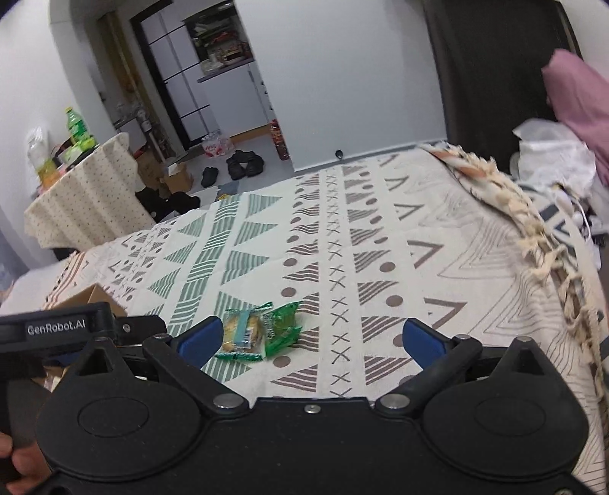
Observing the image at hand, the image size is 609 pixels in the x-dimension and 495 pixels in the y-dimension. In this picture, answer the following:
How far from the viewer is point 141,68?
2.365 m

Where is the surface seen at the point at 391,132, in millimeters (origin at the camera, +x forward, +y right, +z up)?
(1406, 430, 640)

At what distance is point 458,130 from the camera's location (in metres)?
0.459

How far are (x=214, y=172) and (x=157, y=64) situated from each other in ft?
6.208

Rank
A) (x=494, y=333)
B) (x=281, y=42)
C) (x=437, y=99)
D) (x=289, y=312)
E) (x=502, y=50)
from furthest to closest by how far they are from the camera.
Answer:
1. (x=437, y=99)
2. (x=281, y=42)
3. (x=502, y=50)
4. (x=289, y=312)
5. (x=494, y=333)

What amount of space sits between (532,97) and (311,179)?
49.7 centimetres

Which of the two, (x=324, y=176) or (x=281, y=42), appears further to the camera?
(x=281, y=42)

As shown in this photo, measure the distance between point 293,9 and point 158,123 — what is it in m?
2.511

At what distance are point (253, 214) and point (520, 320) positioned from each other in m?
0.456

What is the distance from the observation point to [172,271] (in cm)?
47.0

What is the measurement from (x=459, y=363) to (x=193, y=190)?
7.268ft

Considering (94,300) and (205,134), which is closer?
(94,300)

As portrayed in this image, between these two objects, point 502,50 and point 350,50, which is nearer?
point 502,50

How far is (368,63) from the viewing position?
1155 mm

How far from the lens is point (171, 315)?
382mm

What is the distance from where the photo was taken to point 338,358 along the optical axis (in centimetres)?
26.1

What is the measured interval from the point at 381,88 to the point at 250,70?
152.2cm

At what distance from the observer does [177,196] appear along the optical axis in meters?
1.643

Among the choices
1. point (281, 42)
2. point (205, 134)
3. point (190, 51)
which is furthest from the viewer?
point (205, 134)

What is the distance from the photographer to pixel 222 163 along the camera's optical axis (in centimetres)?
225.3

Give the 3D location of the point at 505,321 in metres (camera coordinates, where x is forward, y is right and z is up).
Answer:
(0.214, 0.181, -0.066)

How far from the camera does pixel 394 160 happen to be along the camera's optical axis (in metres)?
0.491

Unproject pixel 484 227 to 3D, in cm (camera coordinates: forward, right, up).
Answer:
(28.2, 19.7, 2.7)
